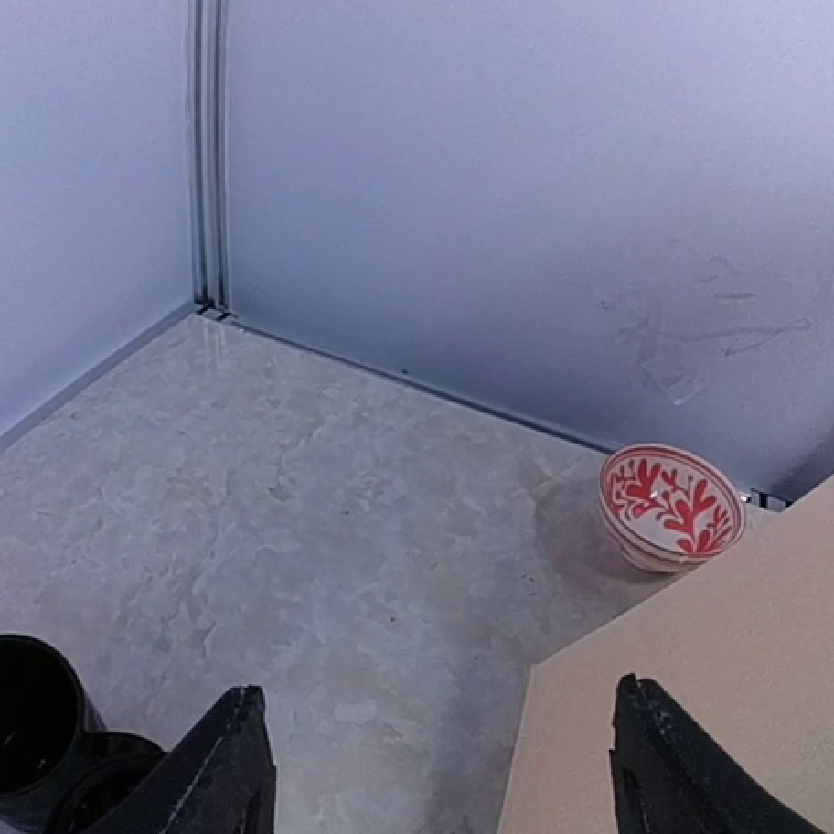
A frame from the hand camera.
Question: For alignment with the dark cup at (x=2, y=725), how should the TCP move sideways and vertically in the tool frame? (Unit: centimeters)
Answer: Left: 23.2 cm; down: 18.7 cm.

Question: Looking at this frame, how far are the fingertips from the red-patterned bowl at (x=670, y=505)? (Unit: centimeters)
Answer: About 44.2 cm.

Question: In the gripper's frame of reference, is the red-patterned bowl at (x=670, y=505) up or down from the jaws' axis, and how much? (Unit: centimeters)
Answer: Down: 20.8 cm.

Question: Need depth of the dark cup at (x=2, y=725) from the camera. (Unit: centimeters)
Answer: About 26.2 cm.

